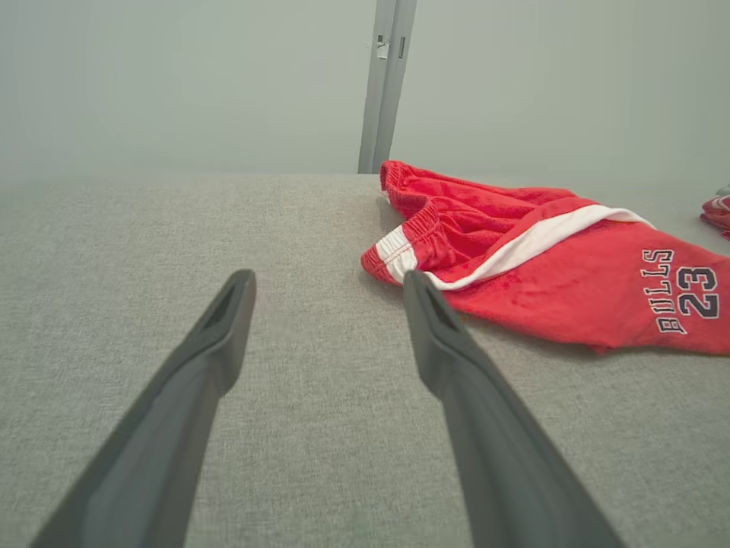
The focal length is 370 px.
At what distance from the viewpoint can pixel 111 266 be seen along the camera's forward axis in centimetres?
26.4

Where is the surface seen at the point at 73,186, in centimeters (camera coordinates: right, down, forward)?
(-32.0, -9.7, 36.4)

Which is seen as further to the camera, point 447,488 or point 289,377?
point 289,377

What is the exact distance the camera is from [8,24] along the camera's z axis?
480mm

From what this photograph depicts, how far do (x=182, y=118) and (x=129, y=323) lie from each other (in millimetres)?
553

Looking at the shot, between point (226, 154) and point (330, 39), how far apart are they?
284mm

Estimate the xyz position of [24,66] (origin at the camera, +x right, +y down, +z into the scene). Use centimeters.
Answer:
(-56.6, -34.8, 52.1)

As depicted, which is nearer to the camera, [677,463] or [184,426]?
[184,426]

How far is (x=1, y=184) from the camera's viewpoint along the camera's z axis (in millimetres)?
622

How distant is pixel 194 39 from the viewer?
0.564m

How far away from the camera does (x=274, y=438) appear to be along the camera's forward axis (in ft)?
0.620

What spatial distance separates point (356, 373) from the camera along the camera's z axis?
0.224m

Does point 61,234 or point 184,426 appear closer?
point 184,426

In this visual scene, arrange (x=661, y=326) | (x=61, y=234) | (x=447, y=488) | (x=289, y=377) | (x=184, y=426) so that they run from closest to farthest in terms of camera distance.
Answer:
(x=184, y=426) < (x=447, y=488) < (x=289, y=377) < (x=661, y=326) < (x=61, y=234)

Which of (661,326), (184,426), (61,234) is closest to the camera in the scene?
(184,426)

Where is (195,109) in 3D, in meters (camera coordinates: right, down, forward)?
(-0.309, -0.303, 0.632)

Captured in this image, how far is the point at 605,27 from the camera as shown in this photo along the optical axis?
72.0cm

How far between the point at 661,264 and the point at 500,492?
0.288 m

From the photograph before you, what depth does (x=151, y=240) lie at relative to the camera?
29.4 centimetres

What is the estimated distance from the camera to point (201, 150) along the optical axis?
2.232ft

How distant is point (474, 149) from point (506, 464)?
0.851 m

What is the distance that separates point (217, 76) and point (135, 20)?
14.7 cm

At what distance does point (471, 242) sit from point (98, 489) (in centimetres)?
28.9
